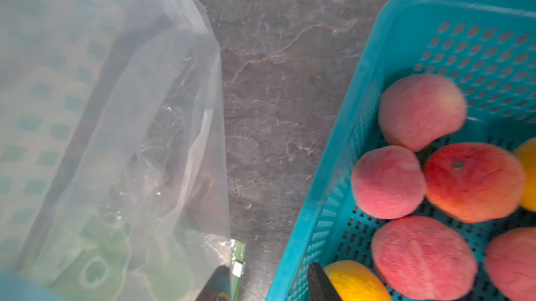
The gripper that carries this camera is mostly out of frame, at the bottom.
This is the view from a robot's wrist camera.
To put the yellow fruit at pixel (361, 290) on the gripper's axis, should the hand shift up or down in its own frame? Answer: Down.
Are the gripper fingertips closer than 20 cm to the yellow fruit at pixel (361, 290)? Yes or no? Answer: Yes.
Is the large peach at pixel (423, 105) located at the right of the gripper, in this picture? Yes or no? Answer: Yes.
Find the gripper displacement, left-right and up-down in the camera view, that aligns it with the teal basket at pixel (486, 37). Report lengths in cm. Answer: Right 17.7 cm, then up 10.0 cm.
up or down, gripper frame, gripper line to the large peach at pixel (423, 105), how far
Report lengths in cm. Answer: Up 4.9 cm.
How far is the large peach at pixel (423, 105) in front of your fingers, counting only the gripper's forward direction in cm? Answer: Approximately 13.1 cm.
